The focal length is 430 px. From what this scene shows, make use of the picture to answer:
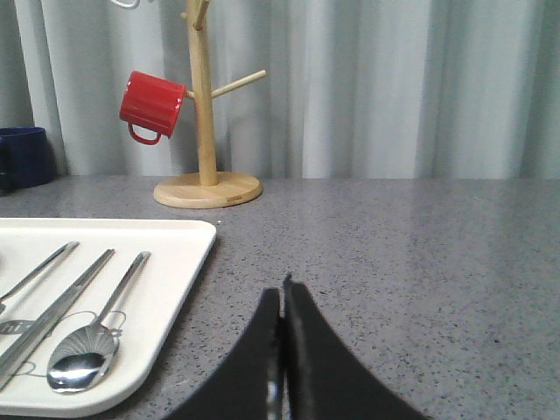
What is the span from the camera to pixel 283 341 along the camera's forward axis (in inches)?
3.46

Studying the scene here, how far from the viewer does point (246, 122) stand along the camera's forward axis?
0.661 meters

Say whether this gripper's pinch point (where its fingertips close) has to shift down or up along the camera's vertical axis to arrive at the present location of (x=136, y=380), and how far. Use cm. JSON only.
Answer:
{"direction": "down", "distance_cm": 6.7}

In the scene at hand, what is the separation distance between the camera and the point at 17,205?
1.839 ft

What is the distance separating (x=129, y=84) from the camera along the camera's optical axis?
0.519m

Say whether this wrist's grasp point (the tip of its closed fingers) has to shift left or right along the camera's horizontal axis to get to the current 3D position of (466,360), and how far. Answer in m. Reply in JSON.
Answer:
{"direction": "right", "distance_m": 0.115}

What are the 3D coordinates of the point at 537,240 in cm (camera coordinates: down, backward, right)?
(4.2, -44.8, 26.9)

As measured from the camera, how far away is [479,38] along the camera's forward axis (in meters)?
0.610

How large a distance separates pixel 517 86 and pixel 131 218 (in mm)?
556

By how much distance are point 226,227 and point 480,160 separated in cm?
41.8

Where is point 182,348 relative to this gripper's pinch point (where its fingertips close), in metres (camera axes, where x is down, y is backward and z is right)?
(0.066, -0.167, -0.065)

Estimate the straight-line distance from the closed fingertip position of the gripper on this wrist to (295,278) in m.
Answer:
0.259

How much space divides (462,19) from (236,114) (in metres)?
0.347

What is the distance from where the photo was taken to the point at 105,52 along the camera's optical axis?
0.674 m

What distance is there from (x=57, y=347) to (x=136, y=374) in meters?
0.064

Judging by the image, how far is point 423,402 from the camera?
0.239 m

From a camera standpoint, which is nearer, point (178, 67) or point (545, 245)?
point (545, 245)

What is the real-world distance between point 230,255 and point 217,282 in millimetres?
51

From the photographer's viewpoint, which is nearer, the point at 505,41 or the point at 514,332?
the point at 514,332

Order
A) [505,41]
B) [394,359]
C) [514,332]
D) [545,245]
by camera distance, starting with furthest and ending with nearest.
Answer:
[505,41], [545,245], [514,332], [394,359]

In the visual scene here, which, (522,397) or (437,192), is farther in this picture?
(437,192)

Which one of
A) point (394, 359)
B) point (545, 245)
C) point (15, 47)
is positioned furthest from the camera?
point (15, 47)

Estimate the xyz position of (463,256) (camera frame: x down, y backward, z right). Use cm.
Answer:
(5.4, -41.1, 17.6)

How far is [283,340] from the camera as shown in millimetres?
88

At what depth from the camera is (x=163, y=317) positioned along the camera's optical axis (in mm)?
317

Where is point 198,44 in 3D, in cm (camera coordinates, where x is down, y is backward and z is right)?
(-19.4, -53.9, -9.8)

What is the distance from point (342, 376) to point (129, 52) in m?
0.677
